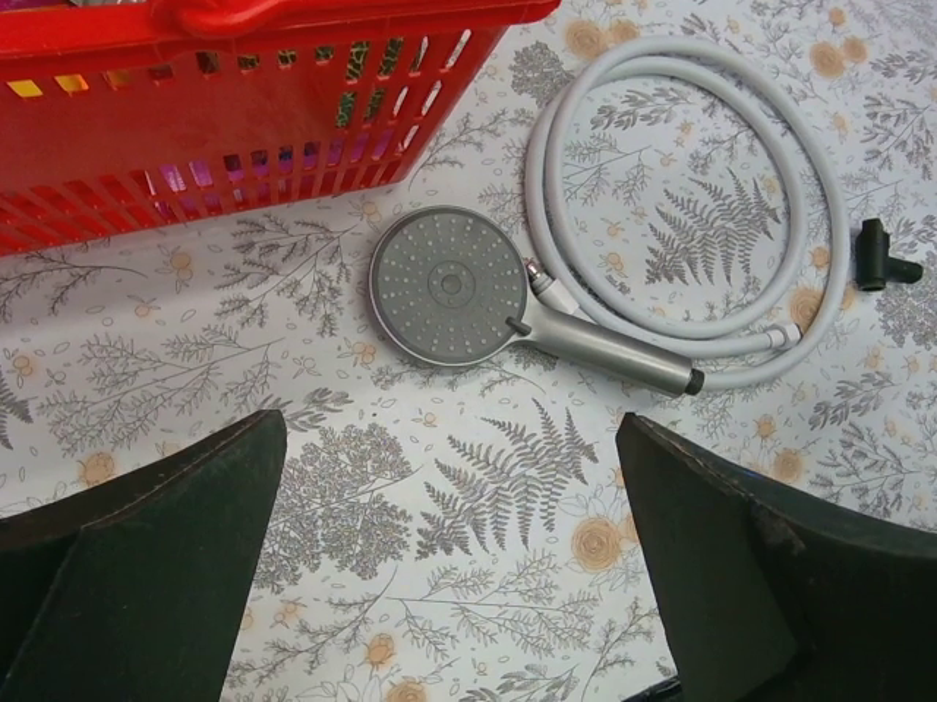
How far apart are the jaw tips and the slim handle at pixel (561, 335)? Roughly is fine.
approx. 292 mm
